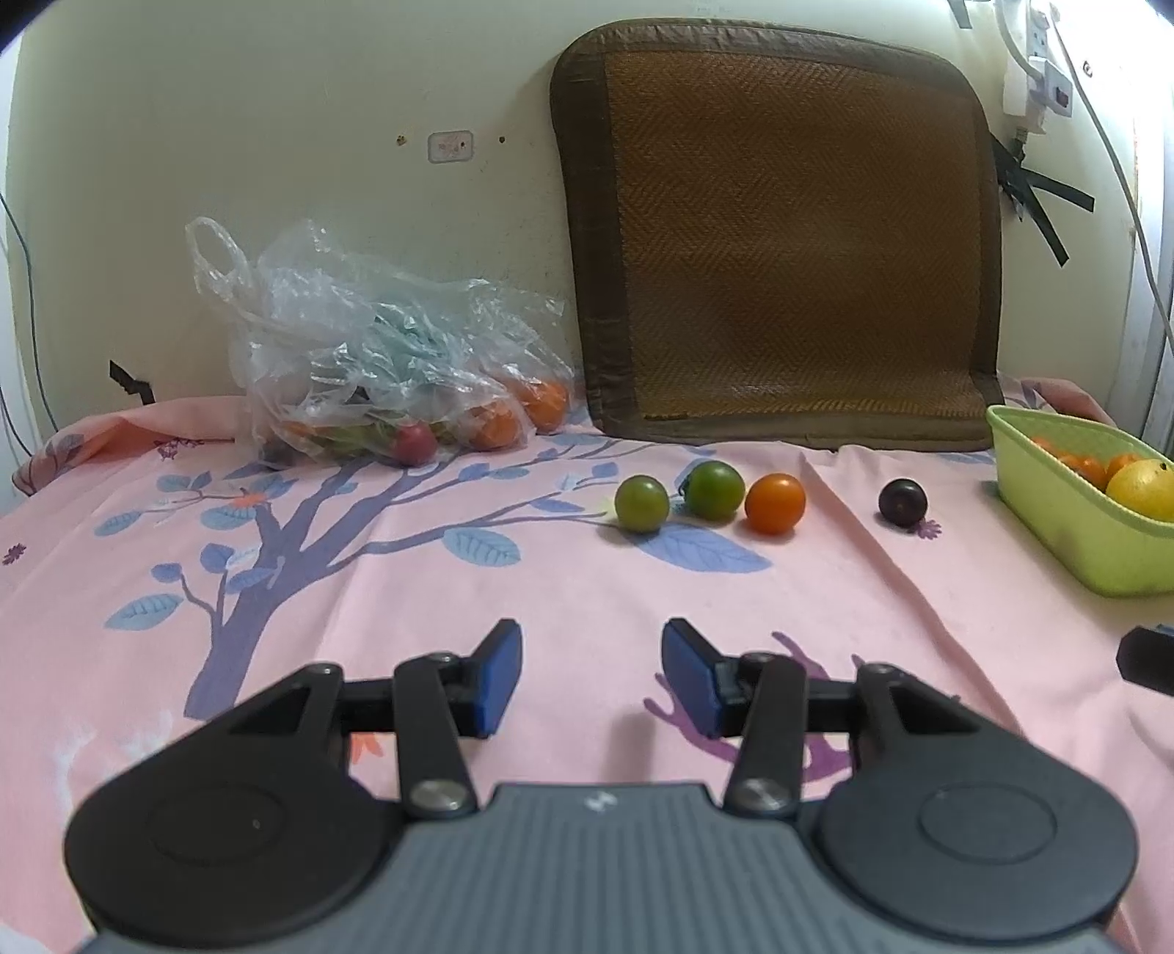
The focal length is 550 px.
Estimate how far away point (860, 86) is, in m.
0.292
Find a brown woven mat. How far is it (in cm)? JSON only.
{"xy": [784, 244], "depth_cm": 35.9}
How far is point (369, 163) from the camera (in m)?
0.325
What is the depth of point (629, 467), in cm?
32.3
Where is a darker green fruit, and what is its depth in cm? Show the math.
Position in the image: (713, 489)
Endpoints: (685, 477), (740, 505)
Apparent span = √((740 - 685)² + (505 - 477)²) = 62 px
Actual span ≈ 3.0 cm
Depth = focal length · actual span / apparent span = 550 · 3.0 / 62 = 26.6 cm
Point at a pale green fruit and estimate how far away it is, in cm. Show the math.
Position in the image: (642, 503)
Endpoints: (642, 475), (642, 535)
Apparent span = 535 - 475 = 60 px
Actual span ≈ 2.8 cm
Depth = focal length · actual span / apparent span = 550 · 2.8 / 60 = 25.7 cm
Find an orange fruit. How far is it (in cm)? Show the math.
Position in the image: (774, 503)
Endpoints: (775, 472), (775, 536)
Apparent span = 536 - 472 = 64 px
Actual span ≈ 3.0 cm
Depth = focal length · actual span / apparent span = 550 · 3.0 / 64 = 25.8 cm
